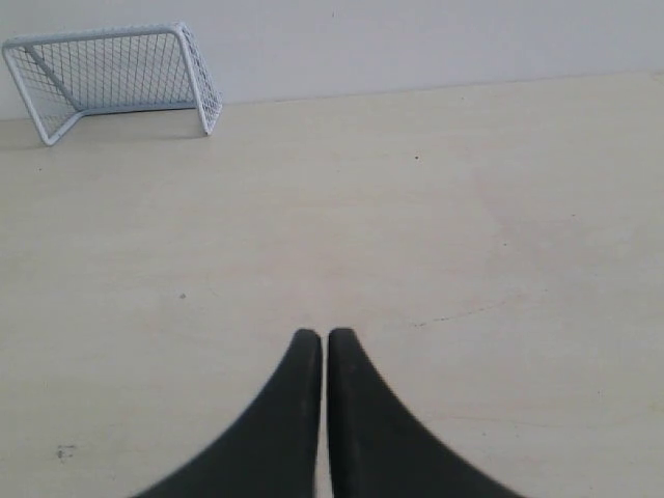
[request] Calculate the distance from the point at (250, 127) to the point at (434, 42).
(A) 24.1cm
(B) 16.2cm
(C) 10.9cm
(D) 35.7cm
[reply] A
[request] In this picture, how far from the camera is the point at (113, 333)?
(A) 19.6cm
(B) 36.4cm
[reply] B
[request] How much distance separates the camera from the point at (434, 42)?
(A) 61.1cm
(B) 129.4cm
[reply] A
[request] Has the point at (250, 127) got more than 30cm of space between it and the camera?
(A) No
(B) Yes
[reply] B
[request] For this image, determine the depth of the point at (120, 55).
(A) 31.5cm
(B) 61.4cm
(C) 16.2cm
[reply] B
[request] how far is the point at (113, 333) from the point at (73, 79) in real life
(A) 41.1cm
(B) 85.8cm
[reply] A
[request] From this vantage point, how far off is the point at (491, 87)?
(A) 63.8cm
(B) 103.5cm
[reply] A
